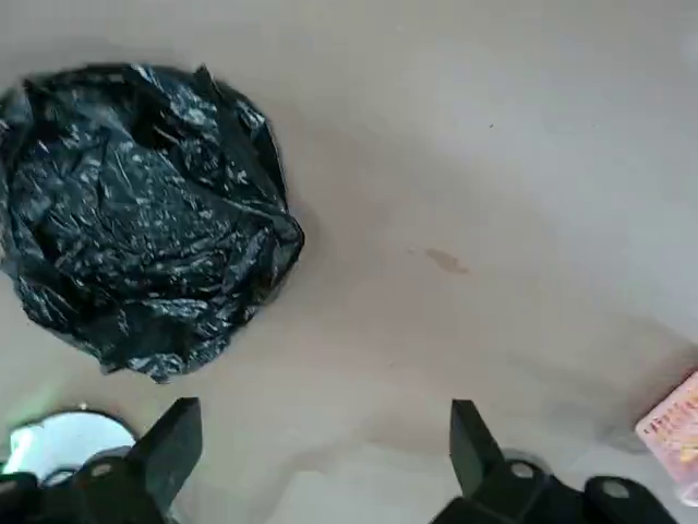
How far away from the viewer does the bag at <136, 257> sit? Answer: ~52.5 centimetres
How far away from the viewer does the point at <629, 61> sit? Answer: ~51.6 centimetres
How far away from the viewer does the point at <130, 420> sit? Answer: ~66.8 centimetres
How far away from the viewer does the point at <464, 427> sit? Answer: ~12.2 centimetres
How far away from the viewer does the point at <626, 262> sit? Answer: ~68.0 centimetres
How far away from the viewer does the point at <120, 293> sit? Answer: ~54.3 centimetres
